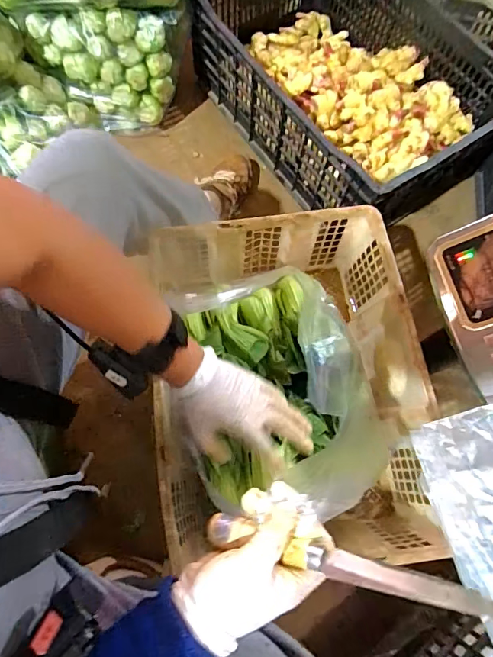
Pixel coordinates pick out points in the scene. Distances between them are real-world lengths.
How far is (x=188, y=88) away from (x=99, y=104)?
213mm

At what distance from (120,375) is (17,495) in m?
0.144

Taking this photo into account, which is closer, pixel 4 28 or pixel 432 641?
pixel 432 641

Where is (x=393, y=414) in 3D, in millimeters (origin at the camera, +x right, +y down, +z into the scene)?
(214, 125, 647)

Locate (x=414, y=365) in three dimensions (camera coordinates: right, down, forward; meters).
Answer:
(0.223, 0.047, 0.589)

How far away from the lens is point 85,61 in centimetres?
81.4

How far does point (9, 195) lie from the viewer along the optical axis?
11.17 inches

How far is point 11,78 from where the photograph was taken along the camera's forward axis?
76.9cm

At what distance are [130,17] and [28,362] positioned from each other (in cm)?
69.7

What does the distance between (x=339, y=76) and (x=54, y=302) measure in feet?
2.743

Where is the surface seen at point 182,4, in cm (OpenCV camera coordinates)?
(-12.6, -62.3, 79.2)

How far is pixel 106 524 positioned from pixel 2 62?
85.1cm

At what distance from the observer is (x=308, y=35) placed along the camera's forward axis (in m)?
1.004

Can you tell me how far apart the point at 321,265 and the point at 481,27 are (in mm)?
594

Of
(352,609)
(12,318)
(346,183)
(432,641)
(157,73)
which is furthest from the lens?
(157,73)

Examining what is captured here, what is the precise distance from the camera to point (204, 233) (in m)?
0.641

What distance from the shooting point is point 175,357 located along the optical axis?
0.431m

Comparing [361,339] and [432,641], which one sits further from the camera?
[361,339]

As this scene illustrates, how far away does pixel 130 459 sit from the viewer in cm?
77.3

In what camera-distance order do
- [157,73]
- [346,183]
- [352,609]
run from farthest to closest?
1. [157,73]
2. [346,183]
3. [352,609]

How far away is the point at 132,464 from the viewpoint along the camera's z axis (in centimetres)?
77.1

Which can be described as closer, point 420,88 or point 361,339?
point 361,339

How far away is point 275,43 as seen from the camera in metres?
0.993
